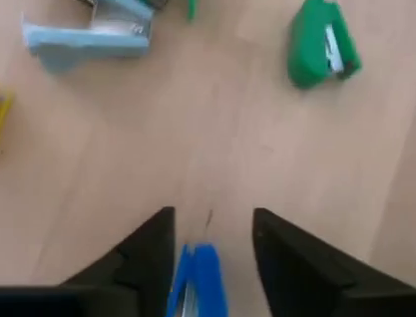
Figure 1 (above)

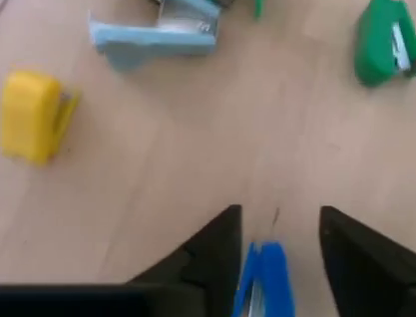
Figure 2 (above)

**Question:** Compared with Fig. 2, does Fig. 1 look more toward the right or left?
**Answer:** right

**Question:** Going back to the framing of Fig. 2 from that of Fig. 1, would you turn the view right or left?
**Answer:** left

